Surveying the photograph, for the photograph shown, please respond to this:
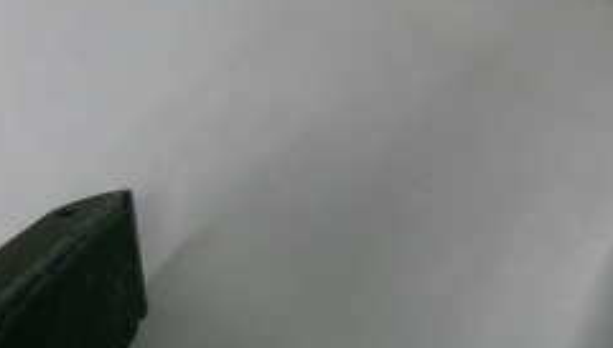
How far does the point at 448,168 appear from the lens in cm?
10.6

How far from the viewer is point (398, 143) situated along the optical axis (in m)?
0.110

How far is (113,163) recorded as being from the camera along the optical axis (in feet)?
0.370

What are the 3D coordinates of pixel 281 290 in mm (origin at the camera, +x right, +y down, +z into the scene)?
(-4, 21, 99)

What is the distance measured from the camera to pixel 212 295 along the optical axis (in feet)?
0.327

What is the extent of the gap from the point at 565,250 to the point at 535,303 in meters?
0.012

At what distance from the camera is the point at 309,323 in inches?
3.79

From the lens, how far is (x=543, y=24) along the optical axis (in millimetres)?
120

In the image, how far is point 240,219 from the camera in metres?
0.106

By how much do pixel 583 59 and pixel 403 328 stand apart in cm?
7.1

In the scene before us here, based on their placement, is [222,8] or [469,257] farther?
[222,8]

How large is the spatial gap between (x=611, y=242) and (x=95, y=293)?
8.7 cm

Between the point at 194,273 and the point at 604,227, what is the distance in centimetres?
7.6

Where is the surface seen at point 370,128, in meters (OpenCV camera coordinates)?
(0.013, -0.009, 0.112)

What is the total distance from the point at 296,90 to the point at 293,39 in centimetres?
1.4

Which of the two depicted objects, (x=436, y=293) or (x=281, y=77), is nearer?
(x=436, y=293)

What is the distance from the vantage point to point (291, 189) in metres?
0.107

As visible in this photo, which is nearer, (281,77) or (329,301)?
(329,301)

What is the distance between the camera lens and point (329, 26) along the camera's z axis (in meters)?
0.123

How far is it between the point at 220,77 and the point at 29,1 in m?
0.051

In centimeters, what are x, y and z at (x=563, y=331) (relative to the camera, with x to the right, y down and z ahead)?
(4.5, 2.7, 9.2)
